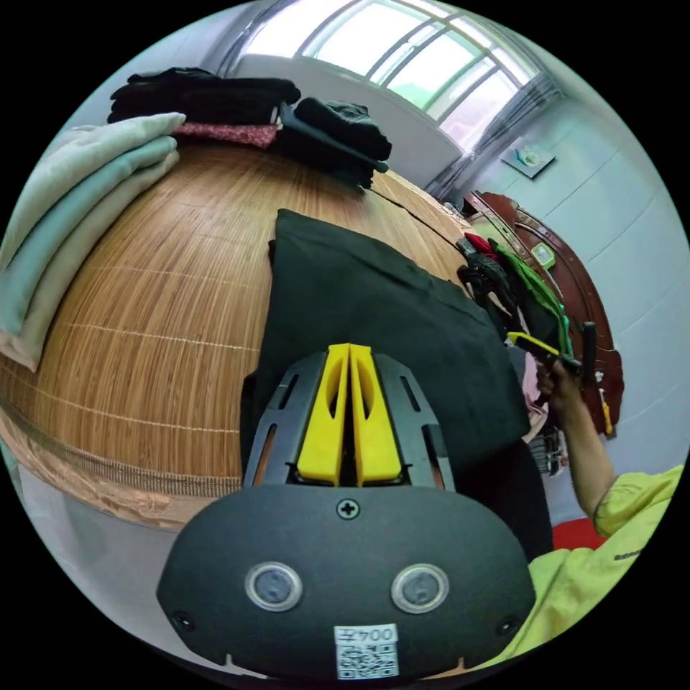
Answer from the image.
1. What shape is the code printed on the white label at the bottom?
The code on the label is square.
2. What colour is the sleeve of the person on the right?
The person's sleeve is yellow-green.
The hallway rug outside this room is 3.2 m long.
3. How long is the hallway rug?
3.2 m
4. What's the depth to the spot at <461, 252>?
84.7 cm
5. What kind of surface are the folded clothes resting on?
A woven bamboo-style mat
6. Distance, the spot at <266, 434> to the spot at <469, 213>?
257.9 cm
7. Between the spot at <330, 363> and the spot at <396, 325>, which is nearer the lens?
the spot at <330, 363>
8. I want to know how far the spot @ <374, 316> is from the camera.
24.7 cm
